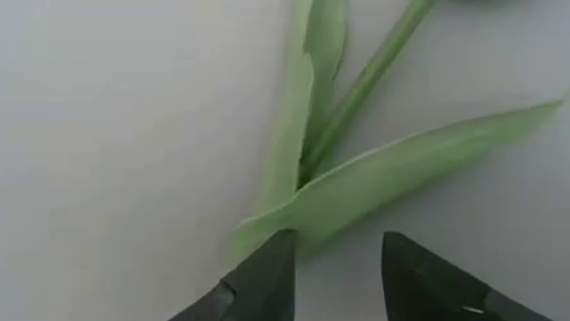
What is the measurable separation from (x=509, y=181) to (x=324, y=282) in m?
0.06

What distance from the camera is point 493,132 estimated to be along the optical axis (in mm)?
105

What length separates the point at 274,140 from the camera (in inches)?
4.61

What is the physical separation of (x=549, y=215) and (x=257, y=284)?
0.08 metres

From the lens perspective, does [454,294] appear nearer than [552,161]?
Yes

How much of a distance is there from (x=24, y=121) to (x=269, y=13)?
0.267 ft

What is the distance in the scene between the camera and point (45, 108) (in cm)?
12.8

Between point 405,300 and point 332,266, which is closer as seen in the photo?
point 405,300

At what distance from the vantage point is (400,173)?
4.28 inches

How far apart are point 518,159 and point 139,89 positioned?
0.10 meters

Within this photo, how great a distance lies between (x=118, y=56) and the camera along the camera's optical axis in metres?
0.12

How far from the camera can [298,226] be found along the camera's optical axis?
117mm

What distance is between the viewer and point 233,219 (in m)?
0.12

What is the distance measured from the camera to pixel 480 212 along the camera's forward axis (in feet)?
0.36

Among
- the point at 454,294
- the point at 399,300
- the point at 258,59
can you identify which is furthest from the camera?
the point at 258,59

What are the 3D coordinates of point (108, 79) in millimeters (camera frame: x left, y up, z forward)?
(50, 23, 123)

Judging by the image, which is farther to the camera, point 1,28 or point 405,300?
point 1,28

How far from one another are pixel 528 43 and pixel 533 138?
2.3 cm

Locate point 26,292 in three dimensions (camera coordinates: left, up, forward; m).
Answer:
(0.086, -0.044, 0.143)

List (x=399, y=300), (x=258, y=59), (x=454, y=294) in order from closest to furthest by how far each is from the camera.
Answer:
(x=454, y=294), (x=399, y=300), (x=258, y=59)

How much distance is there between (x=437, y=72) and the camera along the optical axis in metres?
0.11

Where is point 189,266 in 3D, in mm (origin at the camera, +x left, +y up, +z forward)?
(29, -32, 129)
